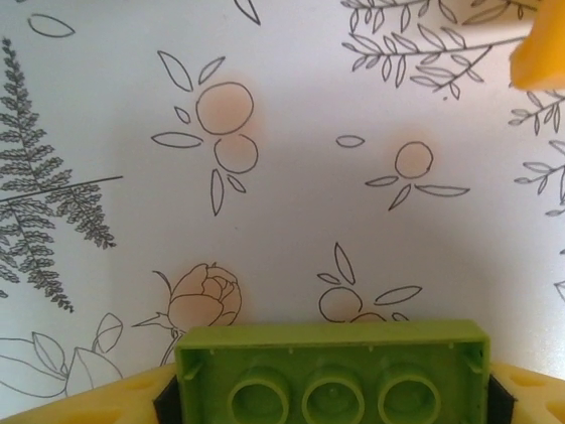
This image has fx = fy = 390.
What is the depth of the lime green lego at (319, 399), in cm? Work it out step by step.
Physical size ~ 6.5 cm
Opposite edges: (182, 402), (486, 397)
Size in pixels = sqrt((486 - 182)**2 + (402 - 397)**2) = 304 px
Distance from the camera = focal length * physical size / size in pixels = 390 * 6.5 / 304 = 8.3 cm
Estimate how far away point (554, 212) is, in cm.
8.7
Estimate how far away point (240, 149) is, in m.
0.087
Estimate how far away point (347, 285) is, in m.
0.091
